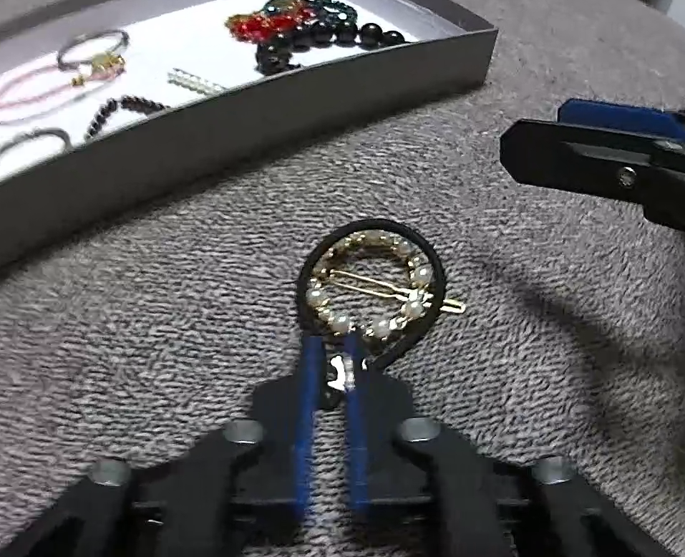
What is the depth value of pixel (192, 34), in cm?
About 23.5 cm.
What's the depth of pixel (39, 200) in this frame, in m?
About 0.118 m.
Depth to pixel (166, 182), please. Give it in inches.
About 5.9 in.
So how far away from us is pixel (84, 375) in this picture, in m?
About 0.109 m.
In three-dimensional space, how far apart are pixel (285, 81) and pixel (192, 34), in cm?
About 14.1 cm.
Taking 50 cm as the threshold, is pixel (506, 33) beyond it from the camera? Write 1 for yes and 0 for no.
0
